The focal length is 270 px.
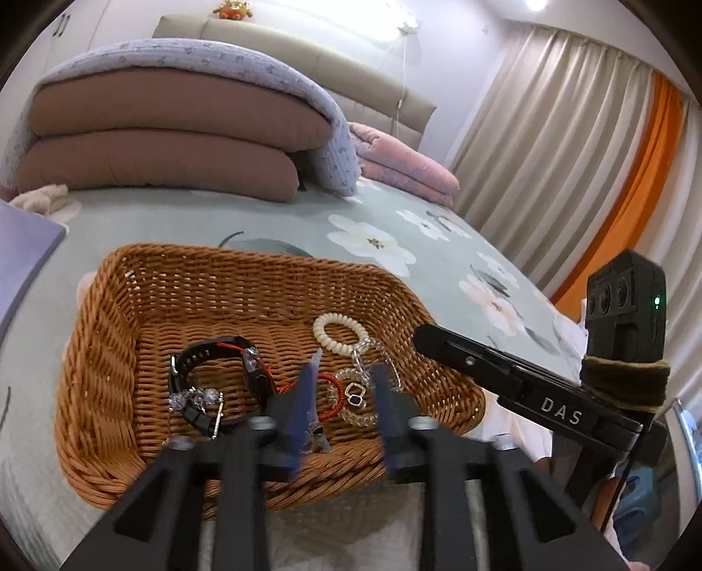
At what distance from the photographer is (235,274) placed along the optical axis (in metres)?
0.212

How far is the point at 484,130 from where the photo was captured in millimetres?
1610

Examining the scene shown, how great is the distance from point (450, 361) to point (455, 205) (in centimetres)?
211.8

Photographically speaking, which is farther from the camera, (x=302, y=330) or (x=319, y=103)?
(x=319, y=103)

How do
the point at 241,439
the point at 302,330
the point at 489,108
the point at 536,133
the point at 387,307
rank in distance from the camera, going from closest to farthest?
1. the point at 241,439
2. the point at 302,330
3. the point at 387,307
4. the point at 536,133
5. the point at 489,108

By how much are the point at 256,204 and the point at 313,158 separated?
7.88 inches

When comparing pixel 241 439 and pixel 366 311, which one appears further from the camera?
pixel 366 311

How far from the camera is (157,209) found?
1.038ft

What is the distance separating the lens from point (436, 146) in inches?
73.44

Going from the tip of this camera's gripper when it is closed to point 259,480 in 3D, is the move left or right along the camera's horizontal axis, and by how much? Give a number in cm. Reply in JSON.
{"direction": "left", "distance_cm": 2.1}

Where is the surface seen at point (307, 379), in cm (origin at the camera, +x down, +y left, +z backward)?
(2.9, 1.4, -9.8)

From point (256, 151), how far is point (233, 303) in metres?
0.348

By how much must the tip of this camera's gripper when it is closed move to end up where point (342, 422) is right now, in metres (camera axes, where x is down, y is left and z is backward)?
(0.056, 0.002, -0.057)

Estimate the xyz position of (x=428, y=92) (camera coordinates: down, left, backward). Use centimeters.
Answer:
(-153.4, -61.0, -148.9)

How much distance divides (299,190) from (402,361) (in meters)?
0.497

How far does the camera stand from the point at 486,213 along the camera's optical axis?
5.561 ft

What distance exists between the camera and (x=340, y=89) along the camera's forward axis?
121.8 centimetres

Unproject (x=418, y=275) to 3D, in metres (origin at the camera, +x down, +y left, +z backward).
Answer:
(-0.046, -0.133, -0.481)

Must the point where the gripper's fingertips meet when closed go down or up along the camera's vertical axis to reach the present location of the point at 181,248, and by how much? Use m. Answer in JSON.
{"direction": "up", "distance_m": 0.076}

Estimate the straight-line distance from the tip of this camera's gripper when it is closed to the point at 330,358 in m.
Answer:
0.098

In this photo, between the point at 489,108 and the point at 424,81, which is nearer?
the point at 424,81

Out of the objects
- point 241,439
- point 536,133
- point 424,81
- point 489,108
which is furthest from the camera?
point 489,108

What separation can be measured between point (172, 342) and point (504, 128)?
224.2cm

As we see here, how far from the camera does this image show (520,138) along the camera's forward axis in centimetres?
135.5

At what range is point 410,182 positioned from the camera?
46.71 inches

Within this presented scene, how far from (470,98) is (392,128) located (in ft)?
2.988

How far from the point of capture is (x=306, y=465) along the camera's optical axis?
0.111 metres
